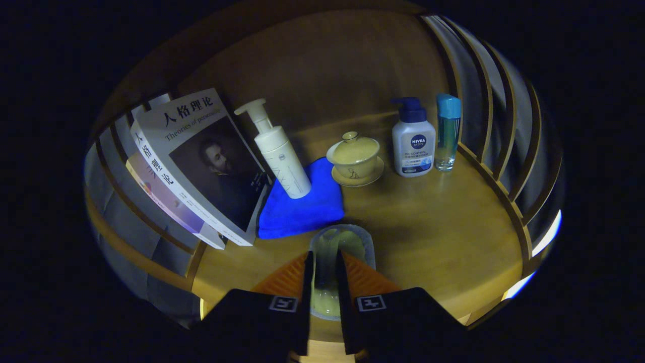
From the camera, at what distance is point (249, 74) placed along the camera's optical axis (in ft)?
0.625

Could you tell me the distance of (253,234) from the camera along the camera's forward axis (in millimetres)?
231

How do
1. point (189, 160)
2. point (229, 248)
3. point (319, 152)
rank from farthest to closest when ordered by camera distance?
point (319, 152)
point (229, 248)
point (189, 160)

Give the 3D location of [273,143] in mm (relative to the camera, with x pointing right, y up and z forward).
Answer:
(-67, 65, 196)

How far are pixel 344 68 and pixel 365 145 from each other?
0.150 metres

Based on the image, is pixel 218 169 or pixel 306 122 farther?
pixel 306 122

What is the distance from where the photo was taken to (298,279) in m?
0.094

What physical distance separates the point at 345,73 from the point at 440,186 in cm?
24.9

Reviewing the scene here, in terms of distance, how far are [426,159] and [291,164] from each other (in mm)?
195

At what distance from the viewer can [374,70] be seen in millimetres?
187

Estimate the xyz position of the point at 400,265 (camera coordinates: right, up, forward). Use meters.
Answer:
(0.082, -0.098, 0.150)

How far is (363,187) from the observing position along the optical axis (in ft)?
0.834

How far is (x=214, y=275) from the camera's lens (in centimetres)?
19.4

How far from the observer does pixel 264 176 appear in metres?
0.305

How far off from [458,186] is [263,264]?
0.318 meters

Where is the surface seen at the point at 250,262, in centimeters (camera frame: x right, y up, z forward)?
(-11.2, -12.7, 20.3)

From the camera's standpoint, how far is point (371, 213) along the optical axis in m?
0.216

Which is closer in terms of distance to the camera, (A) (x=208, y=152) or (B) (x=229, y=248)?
(A) (x=208, y=152)

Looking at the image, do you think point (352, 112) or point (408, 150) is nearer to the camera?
point (408, 150)

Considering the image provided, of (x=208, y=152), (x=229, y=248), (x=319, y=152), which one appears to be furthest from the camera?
(x=319, y=152)

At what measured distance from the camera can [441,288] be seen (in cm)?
10.9

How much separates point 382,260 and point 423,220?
79 millimetres

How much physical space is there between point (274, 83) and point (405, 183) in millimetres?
282
